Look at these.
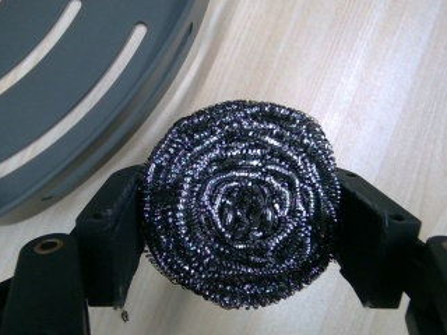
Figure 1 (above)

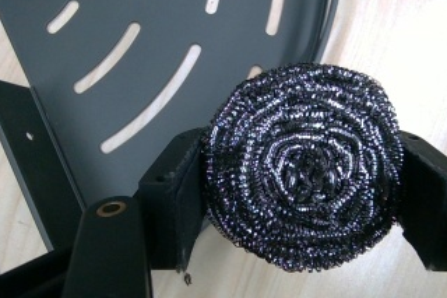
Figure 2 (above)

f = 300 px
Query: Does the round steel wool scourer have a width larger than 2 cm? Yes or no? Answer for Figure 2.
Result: yes
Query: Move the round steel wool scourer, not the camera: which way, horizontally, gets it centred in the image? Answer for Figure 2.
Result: left
